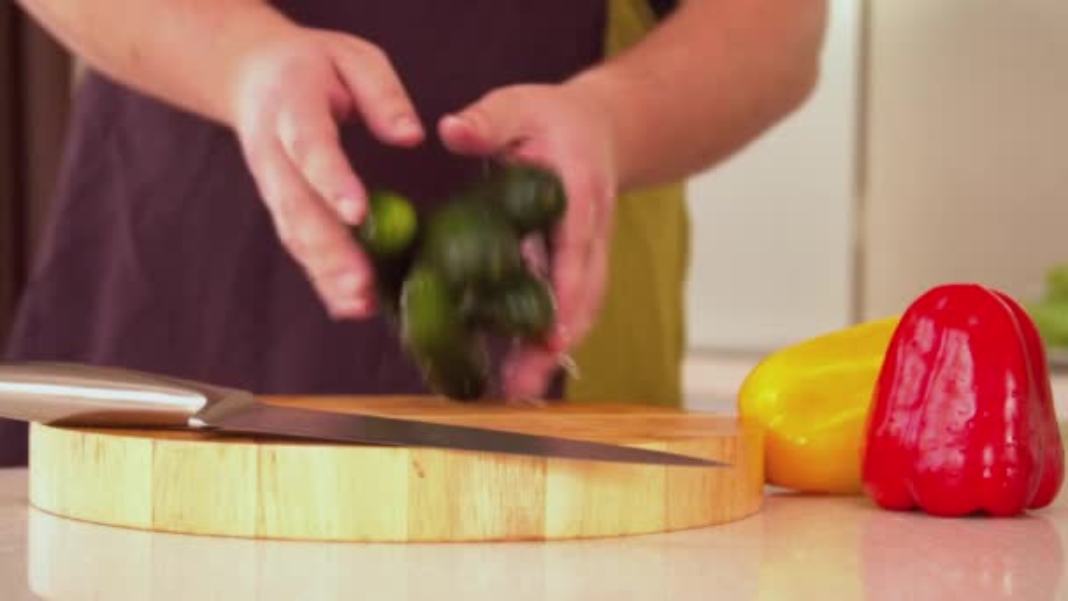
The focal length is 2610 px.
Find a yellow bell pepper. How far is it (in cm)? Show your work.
Position in the image: (817, 406)
Edges: (784, 487), (852, 325)
Apparent size = sqrt((852 - 784)^2 + (487 - 325)^2) = 176 px
True size: about 7.8 cm
Depth = focal length * true size / apparent size = 2610 * 7.8 / 176 = 115.7 cm
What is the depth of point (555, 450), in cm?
100.5
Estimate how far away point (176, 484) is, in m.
1.02
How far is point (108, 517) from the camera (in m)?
1.04
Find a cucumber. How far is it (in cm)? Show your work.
Position in the image: (441, 338)
Edges: (411, 271), (469, 399)
Apparent size = sqrt((469 - 411)^2 + (399 - 271)^2) = 141 px
True size: about 6.4 cm
Depth = focal length * true size / apparent size = 2610 * 6.4 / 141 = 118.5 cm
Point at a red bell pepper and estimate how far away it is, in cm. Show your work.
Position in the image: (963, 410)
Edges: (958, 515), (966, 283)
Apparent size = sqrt((966 - 958)^2 + (515 - 283)^2) = 232 px
True size: about 9.6 cm
Depth = focal length * true size / apparent size = 2610 * 9.6 / 232 = 108.0 cm
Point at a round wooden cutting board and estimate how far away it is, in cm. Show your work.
Position in the image: (404, 477)
Edges: (30, 482), (763, 471)
Apparent size = sqrt((763 - 30)^2 + (482 - 471)^2) = 733 px
True size: about 28.6 cm
Depth = focal length * true size / apparent size = 2610 * 28.6 / 733 = 101.8 cm
